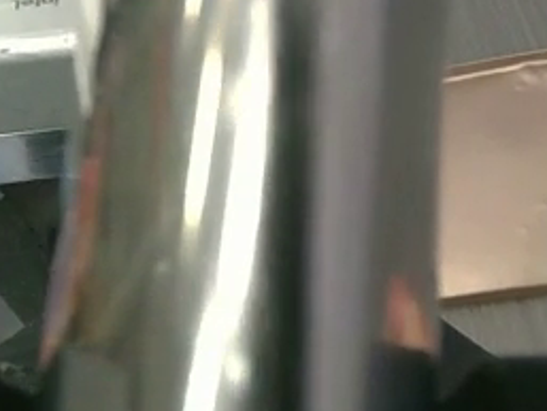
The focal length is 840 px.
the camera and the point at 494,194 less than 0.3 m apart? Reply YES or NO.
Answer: NO
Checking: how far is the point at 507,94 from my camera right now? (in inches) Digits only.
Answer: 23.9
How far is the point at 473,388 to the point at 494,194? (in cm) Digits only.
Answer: 55.3
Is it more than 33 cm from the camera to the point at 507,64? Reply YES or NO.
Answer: YES
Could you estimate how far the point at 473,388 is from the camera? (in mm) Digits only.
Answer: 35
